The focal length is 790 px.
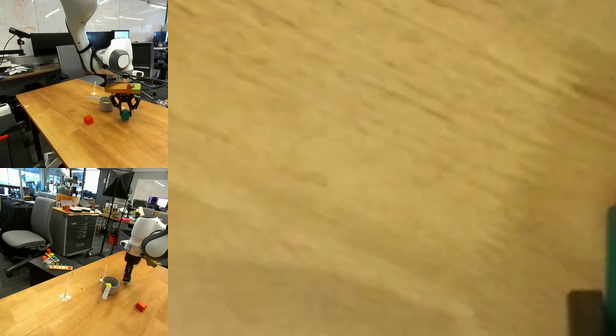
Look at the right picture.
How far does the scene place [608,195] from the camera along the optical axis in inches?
7.17

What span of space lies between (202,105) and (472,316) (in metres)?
0.08

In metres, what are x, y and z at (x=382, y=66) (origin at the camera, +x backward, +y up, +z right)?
(-0.190, 0.023, -0.002)

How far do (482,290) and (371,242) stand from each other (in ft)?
0.10

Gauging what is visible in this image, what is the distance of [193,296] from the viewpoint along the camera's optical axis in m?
0.22

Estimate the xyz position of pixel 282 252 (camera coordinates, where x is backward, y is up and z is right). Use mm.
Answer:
(-211, -22, -27)

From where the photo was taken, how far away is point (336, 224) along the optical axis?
8.05 inches

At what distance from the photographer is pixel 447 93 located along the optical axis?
0.614ft

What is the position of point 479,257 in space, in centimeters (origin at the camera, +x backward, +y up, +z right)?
(-19.6, -2.2, 2.1)

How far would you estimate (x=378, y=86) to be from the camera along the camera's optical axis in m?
0.19

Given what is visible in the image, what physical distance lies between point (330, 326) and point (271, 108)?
0.192ft

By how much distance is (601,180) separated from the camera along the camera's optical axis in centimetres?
18.2

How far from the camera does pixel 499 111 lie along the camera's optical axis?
0.18 meters

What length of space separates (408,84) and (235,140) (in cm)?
4.6

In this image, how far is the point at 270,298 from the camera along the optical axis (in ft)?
0.71

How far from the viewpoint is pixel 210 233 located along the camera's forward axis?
0.707ft
